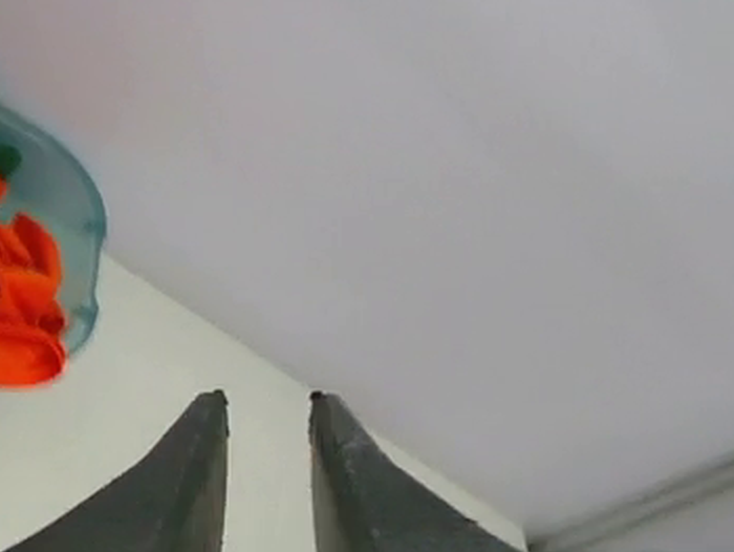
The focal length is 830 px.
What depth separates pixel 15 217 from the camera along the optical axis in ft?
2.246

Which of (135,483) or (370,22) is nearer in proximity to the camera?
(135,483)

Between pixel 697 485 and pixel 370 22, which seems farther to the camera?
pixel 697 485

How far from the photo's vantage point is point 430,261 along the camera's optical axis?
2.738 feet

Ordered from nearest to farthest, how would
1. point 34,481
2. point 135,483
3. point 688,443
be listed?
point 135,483 → point 34,481 → point 688,443

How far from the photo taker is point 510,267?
84.4 cm

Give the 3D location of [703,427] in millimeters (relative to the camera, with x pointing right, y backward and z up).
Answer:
(400, -1021, -182)

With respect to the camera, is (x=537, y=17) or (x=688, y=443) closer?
(x=537, y=17)

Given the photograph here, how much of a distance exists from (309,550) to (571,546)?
1.709 feet

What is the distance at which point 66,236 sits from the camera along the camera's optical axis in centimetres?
70.1

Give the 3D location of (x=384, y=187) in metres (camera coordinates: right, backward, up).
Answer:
(0.015, -0.773, 0.081)

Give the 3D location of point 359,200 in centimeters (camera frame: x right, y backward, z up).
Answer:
(-0.9, -78.1, 7.0)

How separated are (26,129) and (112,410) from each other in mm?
260

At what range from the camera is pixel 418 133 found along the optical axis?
28.96 inches

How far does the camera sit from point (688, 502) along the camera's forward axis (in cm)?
109.1

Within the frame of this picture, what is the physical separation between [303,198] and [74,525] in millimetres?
706

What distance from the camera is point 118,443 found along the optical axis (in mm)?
683

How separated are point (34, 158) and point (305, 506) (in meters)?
0.425

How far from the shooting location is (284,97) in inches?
27.82

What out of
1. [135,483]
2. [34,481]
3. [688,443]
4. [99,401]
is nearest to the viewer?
[135,483]

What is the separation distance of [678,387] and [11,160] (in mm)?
755

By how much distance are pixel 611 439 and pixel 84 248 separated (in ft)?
2.227

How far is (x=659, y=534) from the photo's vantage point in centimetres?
109.9
